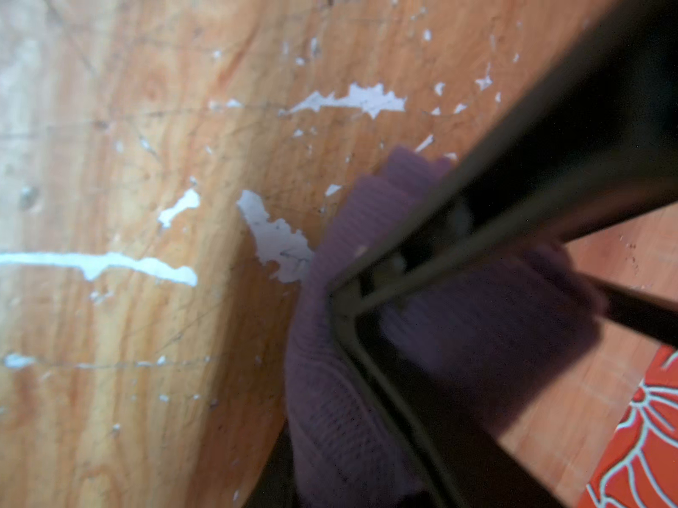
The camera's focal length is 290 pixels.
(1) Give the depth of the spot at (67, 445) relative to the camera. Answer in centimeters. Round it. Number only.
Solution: 7
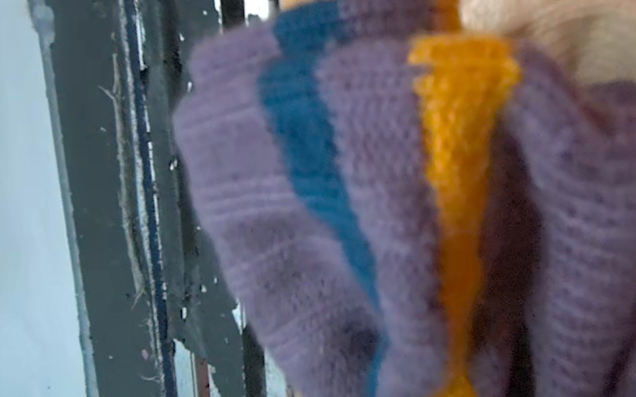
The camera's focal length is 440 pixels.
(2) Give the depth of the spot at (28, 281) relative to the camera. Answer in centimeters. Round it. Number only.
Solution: 26
